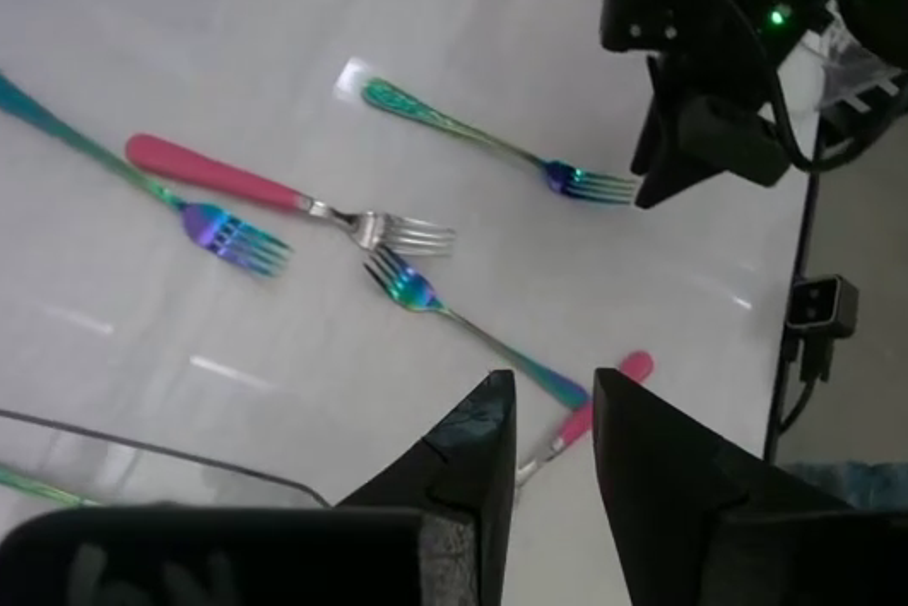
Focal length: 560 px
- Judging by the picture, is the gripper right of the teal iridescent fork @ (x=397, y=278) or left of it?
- right
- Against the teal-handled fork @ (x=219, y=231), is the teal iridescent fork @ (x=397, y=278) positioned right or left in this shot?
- right
